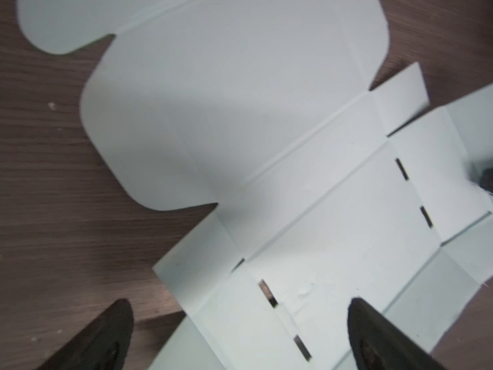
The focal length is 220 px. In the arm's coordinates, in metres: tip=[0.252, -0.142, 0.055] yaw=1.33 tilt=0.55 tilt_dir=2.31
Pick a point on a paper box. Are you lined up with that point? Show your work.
Paper box: pixel (232, 113)
Going straight down, the gripper lands at: (209, 270)
Error right in the picture ≈ 0.014 m
Error up in the picture ≈ 0.091 m
Picture right, in the arm's axes = (cos(yaw), sin(yaw)) = (cos(1.33), sin(1.33)) = (0.238, 0.971)
Picture up, in the arm's axes = (-sin(yaw), cos(yaw)) = (-0.971, 0.238)
Move = error right × picture right + error up × picture up = 0.014 × (0.238, 0.971) + 0.091 × (-0.971, 0.238) = (-0.085, 0.035) m
Target = tip + move = (0.252, -0.142) + (-0.085, 0.035) = (0.167, -0.107) m
Length of the move = √((-0.085)² + 0.035²) = 0.092 m
Lined up (within 0.02 m)? 0.092 ≥ 0.02, so no
